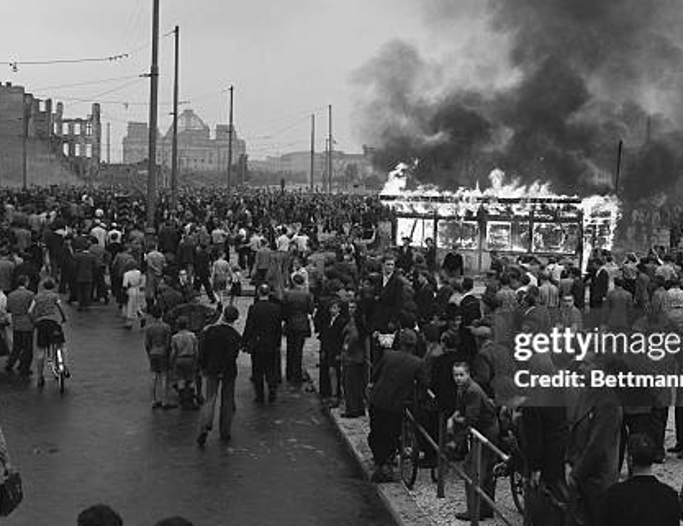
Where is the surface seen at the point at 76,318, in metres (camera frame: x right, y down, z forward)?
(-4.67, 0.97, 17.42)

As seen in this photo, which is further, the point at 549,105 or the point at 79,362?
the point at 549,105

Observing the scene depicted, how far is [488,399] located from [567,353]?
147 centimetres

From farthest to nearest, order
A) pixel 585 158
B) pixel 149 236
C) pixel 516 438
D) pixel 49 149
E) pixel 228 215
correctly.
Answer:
pixel 49 149, pixel 585 158, pixel 228 215, pixel 149 236, pixel 516 438

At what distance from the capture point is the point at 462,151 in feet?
156

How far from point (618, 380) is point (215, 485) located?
3587mm

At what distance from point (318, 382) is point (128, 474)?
4.53 m

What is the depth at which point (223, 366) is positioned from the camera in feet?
31.4

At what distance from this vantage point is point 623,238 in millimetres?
35563

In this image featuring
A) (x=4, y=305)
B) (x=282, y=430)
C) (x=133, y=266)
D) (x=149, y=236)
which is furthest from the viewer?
(x=149, y=236)

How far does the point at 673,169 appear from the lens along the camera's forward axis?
45.4m

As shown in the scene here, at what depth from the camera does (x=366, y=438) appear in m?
9.78

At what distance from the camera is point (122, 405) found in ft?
36.4

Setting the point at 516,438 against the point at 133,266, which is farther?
the point at 133,266

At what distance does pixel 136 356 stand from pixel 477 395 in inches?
303

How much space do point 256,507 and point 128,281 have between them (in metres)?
8.98

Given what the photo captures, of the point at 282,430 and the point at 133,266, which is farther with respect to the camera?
the point at 133,266

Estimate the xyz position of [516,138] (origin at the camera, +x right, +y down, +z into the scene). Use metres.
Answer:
(8.54, -6.07, 46.42)

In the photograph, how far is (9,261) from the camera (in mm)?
14762

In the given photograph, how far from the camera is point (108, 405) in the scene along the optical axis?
1108cm

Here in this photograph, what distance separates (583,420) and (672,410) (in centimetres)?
590

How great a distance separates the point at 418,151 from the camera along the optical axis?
49.1m

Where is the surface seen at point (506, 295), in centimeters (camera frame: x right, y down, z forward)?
(197, 39, 1142)
